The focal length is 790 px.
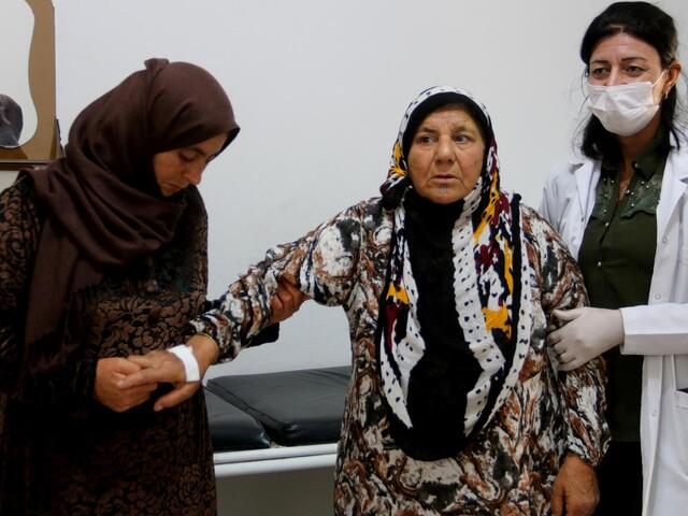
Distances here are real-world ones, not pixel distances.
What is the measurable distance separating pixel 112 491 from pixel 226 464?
0.71m

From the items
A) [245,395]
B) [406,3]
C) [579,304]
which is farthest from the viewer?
[406,3]

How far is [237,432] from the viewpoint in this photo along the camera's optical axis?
2.17 metres

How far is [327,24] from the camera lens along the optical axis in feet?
9.42

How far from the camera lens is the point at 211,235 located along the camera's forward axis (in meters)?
2.76

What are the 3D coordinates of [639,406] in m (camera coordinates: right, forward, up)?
(0.69, 1.85, -0.35)

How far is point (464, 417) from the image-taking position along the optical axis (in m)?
1.50

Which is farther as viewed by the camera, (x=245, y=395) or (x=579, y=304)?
(x=245, y=395)

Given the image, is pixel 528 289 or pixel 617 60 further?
pixel 617 60

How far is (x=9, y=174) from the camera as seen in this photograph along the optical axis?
225cm

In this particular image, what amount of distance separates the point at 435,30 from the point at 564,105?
26.6 inches

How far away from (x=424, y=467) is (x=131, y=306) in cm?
63

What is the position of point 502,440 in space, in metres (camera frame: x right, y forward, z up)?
(0.31, 1.52, -0.35)

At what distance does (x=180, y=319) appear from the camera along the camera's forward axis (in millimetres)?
1491

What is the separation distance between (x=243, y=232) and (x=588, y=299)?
4.47ft

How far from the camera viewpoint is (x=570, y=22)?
331 cm

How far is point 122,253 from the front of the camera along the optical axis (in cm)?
141

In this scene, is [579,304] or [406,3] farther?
[406,3]

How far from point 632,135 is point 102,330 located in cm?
132

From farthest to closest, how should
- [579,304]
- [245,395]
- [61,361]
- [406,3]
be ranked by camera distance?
[406,3]
[245,395]
[579,304]
[61,361]

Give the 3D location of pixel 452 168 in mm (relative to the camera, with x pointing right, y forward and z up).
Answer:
(211, 1546, 176)

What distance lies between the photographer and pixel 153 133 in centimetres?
144

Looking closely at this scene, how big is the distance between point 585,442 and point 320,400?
975 millimetres
